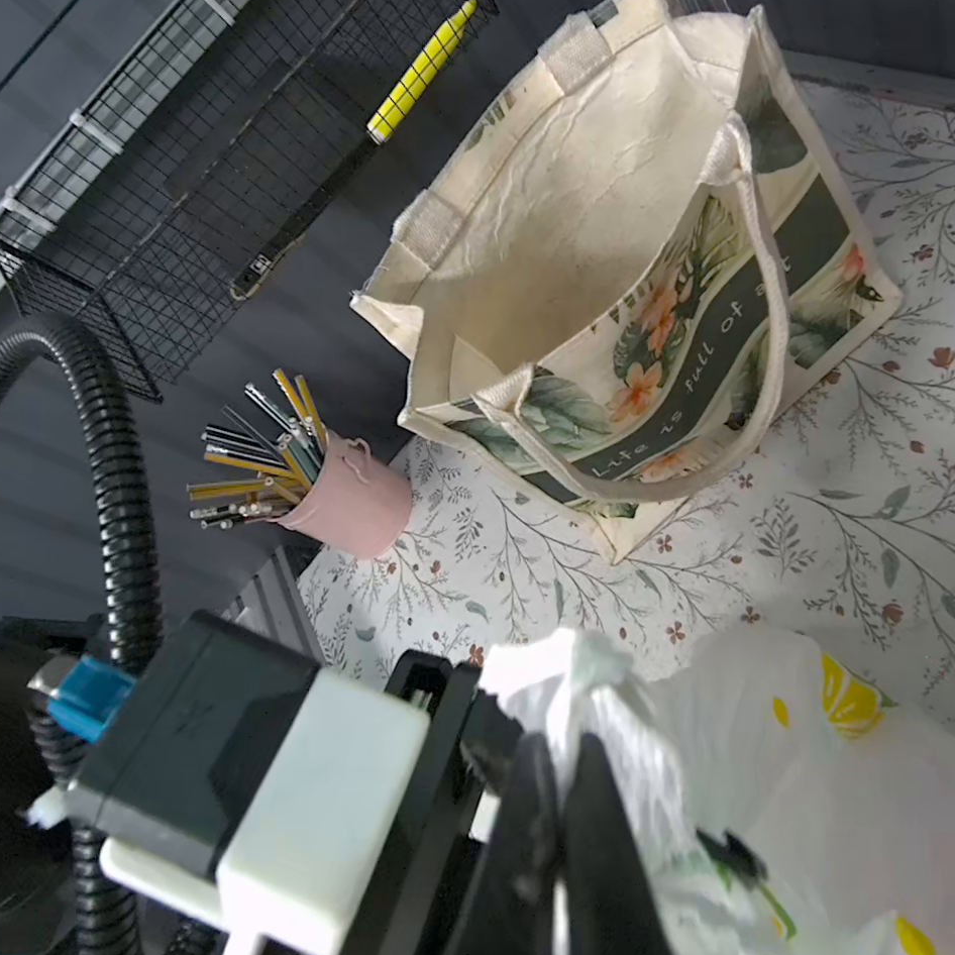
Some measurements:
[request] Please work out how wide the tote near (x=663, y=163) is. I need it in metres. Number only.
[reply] 0.270
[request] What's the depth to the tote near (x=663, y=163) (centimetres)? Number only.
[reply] 50.7
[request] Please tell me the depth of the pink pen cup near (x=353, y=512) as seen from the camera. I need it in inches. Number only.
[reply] 24.8
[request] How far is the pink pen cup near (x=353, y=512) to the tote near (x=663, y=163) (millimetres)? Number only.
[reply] 397
